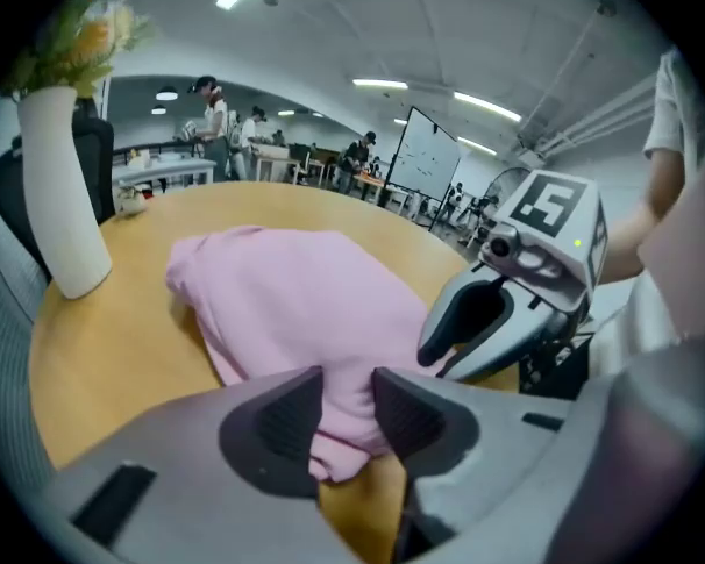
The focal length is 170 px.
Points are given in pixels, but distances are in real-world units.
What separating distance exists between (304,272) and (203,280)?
3.60 inches

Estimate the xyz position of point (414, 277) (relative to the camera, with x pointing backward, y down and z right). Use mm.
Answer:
(-312, -8, 114)

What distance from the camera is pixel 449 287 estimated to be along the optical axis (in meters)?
0.16

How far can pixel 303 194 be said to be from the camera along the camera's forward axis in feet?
2.01

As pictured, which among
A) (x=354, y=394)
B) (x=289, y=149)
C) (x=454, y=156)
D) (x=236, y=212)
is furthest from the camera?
(x=289, y=149)

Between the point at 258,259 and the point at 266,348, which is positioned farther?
the point at 258,259

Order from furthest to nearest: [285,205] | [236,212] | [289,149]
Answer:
1. [289,149]
2. [285,205]
3. [236,212]

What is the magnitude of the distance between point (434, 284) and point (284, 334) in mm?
280

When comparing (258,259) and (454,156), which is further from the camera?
(454,156)

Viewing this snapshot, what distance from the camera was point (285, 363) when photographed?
116 mm

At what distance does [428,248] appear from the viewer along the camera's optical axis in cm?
47.1

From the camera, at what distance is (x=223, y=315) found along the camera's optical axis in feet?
0.39

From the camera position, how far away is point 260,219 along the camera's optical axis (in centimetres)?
34.6

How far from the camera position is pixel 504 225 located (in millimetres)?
116

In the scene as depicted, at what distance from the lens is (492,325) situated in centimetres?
10.9

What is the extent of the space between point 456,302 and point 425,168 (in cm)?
237.6

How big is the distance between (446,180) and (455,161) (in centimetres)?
32.3

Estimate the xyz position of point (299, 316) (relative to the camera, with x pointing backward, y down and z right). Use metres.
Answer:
(-0.128, 0.027, -0.040)

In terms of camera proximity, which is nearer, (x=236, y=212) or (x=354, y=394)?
(x=354, y=394)

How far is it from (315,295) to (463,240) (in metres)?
5.23

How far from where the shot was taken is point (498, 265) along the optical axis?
0.431ft

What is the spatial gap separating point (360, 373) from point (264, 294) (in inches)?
3.76

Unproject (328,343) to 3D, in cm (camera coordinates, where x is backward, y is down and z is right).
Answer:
(-12.4, 4.5, -1.7)
